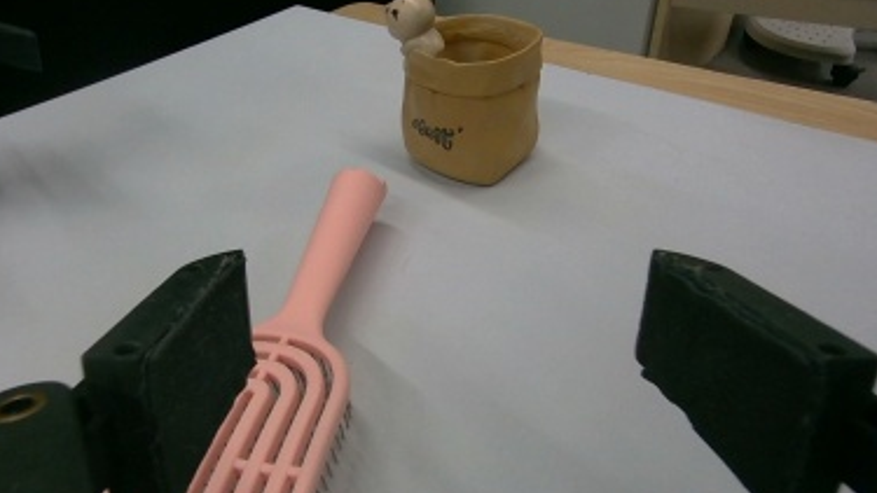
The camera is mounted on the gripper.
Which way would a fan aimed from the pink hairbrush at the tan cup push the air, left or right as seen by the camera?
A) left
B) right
B
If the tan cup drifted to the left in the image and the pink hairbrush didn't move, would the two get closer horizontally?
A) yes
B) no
A
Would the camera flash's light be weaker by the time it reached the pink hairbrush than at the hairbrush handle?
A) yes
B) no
B
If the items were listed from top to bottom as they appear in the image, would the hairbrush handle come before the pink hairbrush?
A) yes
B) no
A
